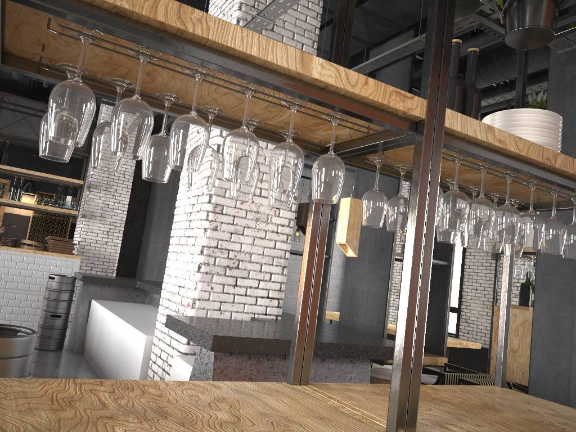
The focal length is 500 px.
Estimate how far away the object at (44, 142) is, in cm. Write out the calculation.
Opposite edges: (59, 62), (55, 161)
Actual size ≈ 28.1 cm
Apparent size = √((59 − 55)² + (161 − 62)²) = 99 px
Distance from the camera = focal length × actual size / apparent size = 500 × 28.1 / 99 = 141.9 cm
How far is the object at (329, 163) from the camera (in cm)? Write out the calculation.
Opposite edges: (336, 112), (323, 203)
Actual size ≈ 28.0 cm
Apparent size = √((336 − 323)² + (203 − 112)²) = 92 px
Distance from the camera = focal length × actual size / apparent size = 500 × 28.0 / 92 = 152.2 cm
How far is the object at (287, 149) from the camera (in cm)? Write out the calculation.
Opposite edges: (295, 102), (282, 193)
Actual size ≈ 26.7 cm
Apparent size = √((295 − 282)² + (193 − 102)²) = 92 px
Distance from the camera = focal length × actual size / apparent size = 500 × 26.7 / 92 = 145.1 cm
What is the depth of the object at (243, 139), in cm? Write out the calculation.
Opposite edges: (250, 83), (236, 183)
Actual size ≈ 27.6 cm
Apparent size = √((250 − 236)² + (183 − 83)²) = 101 px
Distance from the camera = focal length × actual size / apparent size = 500 × 27.6 / 101 = 136.6 cm
